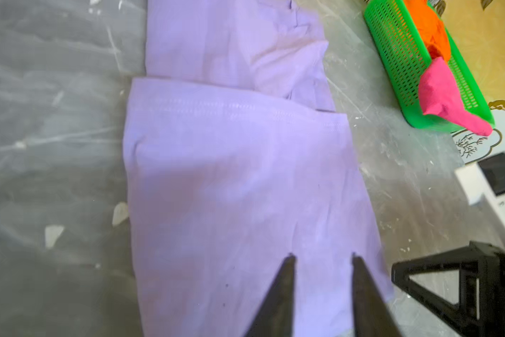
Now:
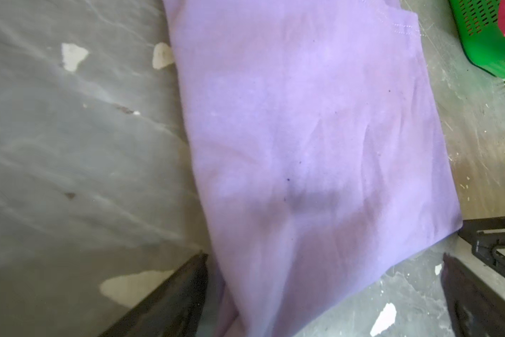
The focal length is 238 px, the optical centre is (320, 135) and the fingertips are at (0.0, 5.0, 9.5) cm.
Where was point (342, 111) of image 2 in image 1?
[270, 217]
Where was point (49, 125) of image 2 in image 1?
[32, 294]
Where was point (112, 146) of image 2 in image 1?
[77, 298]
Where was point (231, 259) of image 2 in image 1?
out of view
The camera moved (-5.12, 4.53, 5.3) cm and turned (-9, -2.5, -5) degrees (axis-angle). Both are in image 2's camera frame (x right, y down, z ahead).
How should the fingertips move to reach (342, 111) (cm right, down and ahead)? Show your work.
Match in image 1: (270, 217)
Lens distortion: small
With the camera's turn undone = (270, 217) rotated by (9, 2.5, 5) degrees = (277, 173)
Shift in x = 277 − 342 = -65 px
Pixels from centre = 277 − 320 = -43 px
Depth = (focal length × move right − pixels from centre × move ahead) / shift = (238 × (-5.12) − (-43) × 5.3) / (-65) = (-1218.56 − (-227.9)) / (-65) = -990.66 / (-65) = 15.2 cm
Right of the camera = (x − centre x) × depth / focal length = (342 − 320) × 15.2 / 238 = 1.4 cm
Down from the camera = (y − centre y) × depth / focal length = (111 − 135) × 15.2 / 238 = -1.5 cm
Offset = (right, down, depth) − fingertips = (1.4, -1.5, 15.2) − (0.0, 5.0, 9.5) = (1.4, -6.5, 5.7) cm
Between the fingers? no
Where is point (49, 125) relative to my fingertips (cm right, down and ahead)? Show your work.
Match in image 1: (32, 294)
Lens distortion: small, but non-square pixels can throw off triangulation
Estimated depth ≈ 8.2 cm
Right of the camera = (x − centre x) × depth / focal length = (49 − 320) × 8.2 / 238 = -9.3 cm
Down from the camera = (y − centre y) × depth / focal length = (125 − 135) × 8.2 / 238 = -0.3 cm
Offset = (right, down, depth) − fingertips = (-9.3, -0.3, 8.2) − (0.0, 5.0, 9.5) = (-9.3, -5.3, -1.3) cm
Between the fingers? no
